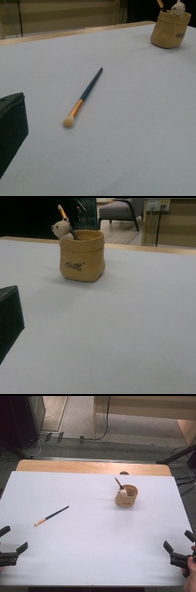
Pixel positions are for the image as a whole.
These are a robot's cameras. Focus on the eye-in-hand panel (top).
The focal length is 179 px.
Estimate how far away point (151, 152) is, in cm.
18.4
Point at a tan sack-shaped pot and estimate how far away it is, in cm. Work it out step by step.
Pixel: (171, 27)
Opposite edges: (157, 23), (184, 34)
Apparent size = √((184 - 157)² + (34 - 23)²) = 29 px
True size ≈ 7.2 cm
Distance = focal length × true size / apparent size = 179 × 7.2 / 29 = 44.4 cm
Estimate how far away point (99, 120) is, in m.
0.218
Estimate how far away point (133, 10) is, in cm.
158.0
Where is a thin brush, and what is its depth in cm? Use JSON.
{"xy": [83, 96], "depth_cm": 24.3}
